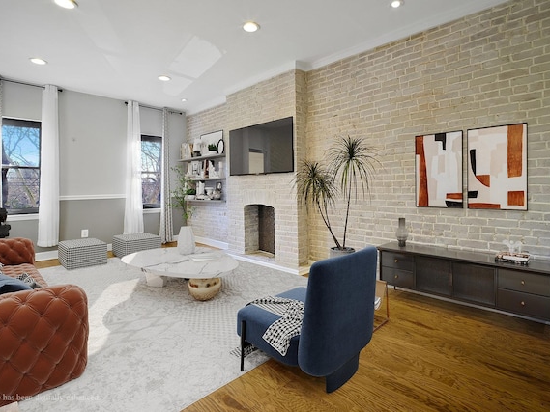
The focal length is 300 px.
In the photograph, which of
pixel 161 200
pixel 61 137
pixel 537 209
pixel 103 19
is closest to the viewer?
pixel 537 209

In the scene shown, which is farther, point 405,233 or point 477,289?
point 405,233

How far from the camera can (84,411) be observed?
65.1 inches

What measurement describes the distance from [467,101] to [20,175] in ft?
21.4

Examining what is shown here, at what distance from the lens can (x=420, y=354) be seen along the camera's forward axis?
2205 millimetres

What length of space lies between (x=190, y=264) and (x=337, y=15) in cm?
308

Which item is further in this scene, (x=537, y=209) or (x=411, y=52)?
(x=411, y=52)

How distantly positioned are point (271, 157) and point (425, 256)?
2.66m

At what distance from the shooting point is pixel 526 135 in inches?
105

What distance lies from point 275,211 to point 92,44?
10.5 ft

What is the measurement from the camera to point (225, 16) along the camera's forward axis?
312 cm

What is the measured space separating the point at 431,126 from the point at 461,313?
1.96 metres

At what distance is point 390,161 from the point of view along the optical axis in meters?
3.58

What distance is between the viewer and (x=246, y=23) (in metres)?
3.25

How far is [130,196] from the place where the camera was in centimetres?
606

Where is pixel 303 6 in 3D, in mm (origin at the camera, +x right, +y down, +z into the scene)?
(289, -1977, 2954)

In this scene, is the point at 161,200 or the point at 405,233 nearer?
the point at 405,233

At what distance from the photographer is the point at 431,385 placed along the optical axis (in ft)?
6.09

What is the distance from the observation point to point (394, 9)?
3.00 meters

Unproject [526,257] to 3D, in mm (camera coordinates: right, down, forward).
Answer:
(2129, 434, 2489)

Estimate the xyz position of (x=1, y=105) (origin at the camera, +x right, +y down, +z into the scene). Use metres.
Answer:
(-4.28, -1.57, 4.79)

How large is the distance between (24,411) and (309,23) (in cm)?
391

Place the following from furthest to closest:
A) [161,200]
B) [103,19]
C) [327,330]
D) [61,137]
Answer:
[161,200] → [61,137] → [103,19] → [327,330]
